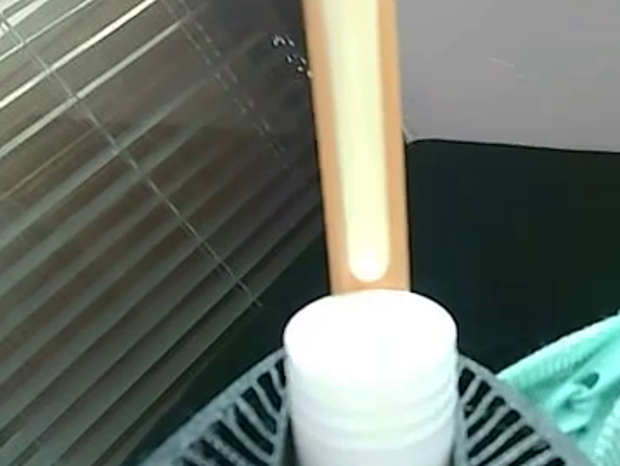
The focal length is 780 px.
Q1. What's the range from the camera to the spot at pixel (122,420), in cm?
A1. approx. 60 cm

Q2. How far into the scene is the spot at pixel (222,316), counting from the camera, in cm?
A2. approx. 63 cm

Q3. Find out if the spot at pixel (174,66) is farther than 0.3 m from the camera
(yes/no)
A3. yes

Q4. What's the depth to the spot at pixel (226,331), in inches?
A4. approx. 25 in

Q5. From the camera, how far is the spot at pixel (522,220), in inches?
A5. approx. 22 in

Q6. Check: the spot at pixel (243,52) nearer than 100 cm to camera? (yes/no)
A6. yes

